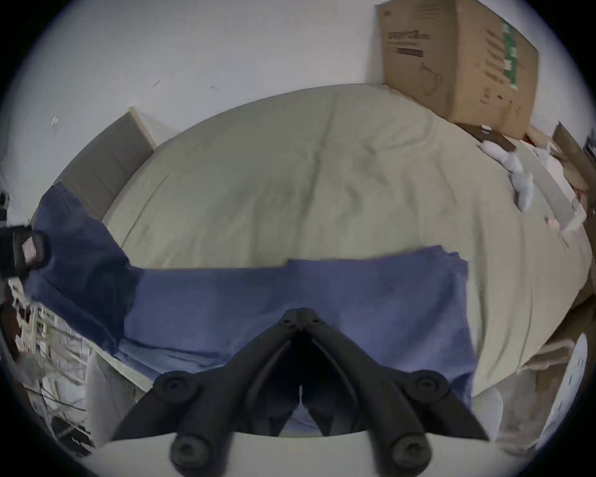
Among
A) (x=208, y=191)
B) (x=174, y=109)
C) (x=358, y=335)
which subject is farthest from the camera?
(x=174, y=109)

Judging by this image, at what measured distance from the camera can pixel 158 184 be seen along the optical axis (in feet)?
1.484

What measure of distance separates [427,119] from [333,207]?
0.456m

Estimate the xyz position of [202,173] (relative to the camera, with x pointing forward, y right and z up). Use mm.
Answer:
(396, -238, 161)

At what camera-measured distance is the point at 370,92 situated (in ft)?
1.851

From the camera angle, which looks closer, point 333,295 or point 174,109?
point 333,295

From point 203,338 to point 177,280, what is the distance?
9.8 cm

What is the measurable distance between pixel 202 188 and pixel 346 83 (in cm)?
93.1

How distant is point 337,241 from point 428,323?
0.135 m

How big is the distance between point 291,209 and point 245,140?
0.324m

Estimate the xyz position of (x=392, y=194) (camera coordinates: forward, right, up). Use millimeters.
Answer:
(233, 135, 62)

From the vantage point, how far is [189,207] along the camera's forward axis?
32.2 cm

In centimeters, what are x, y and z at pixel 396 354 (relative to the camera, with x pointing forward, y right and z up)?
(12.3, 8.6, -10.1)

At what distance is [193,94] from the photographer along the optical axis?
71.6cm

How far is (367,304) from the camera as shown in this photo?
0.507ft

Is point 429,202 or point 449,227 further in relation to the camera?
point 429,202

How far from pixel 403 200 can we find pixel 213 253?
0.277 m

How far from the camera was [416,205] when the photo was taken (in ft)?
0.706

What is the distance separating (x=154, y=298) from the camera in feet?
0.673

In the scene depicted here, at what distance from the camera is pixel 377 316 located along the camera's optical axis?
0.146 m

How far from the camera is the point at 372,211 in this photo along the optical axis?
22.5cm

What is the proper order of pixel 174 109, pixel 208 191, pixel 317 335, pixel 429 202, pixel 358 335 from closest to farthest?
pixel 317 335, pixel 358 335, pixel 429 202, pixel 208 191, pixel 174 109

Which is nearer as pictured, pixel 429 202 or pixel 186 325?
pixel 186 325
